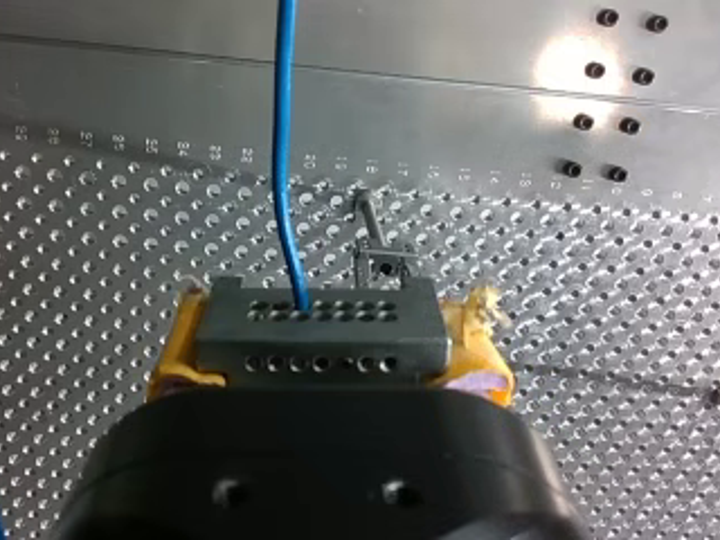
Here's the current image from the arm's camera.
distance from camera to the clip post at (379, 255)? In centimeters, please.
33.2
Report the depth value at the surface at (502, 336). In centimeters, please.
48.5
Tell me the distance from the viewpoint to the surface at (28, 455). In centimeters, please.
49.2
